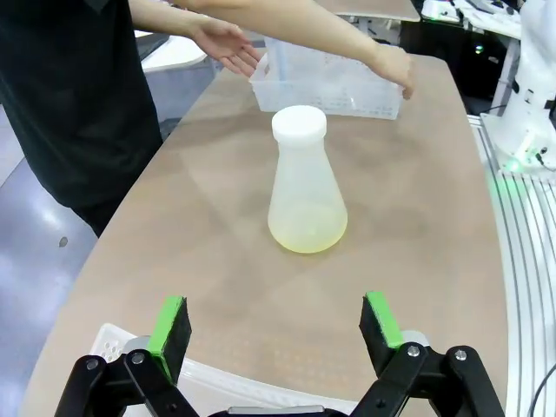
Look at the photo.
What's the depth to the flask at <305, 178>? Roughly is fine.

~318mm

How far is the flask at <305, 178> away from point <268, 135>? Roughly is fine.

~263mm

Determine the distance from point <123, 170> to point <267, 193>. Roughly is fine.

~284mm

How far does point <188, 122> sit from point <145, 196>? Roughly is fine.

~208mm

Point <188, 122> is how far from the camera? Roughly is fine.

~623mm

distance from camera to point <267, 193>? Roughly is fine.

~466mm

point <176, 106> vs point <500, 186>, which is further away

point <176, 106>

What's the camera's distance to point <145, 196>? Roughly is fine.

~497mm

